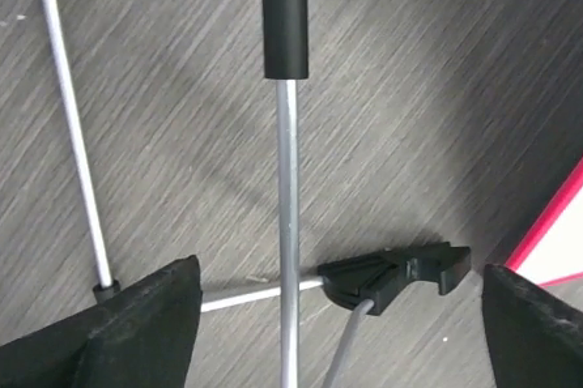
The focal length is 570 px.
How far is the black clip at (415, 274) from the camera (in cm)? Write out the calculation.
True span ~ 7.4 cm
Opposite edges: (327, 295), (469, 262)
Span in the image = sqrt((469 - 327)**2 + (295 - 262)**2) = 146 px
Distance from the camera = focal length * true span / span in the image = 570 * 7.4 / 146 = 28.9 cm
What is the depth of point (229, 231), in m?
0.258
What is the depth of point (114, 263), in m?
0.246
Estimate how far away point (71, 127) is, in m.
0.217
